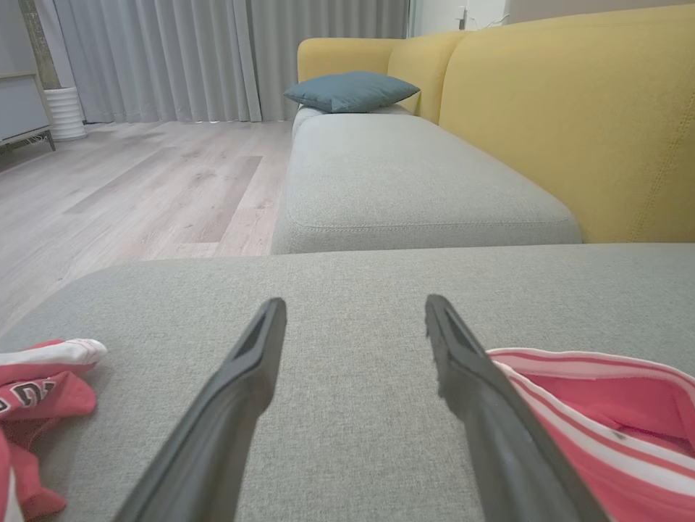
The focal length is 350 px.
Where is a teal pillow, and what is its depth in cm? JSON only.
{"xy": [358, 91], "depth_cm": 154.1}
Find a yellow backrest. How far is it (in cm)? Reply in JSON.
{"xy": [641, 106], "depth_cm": 55.0}
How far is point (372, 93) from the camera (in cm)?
156.0
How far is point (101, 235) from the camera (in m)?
1.286
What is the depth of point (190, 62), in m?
3.148
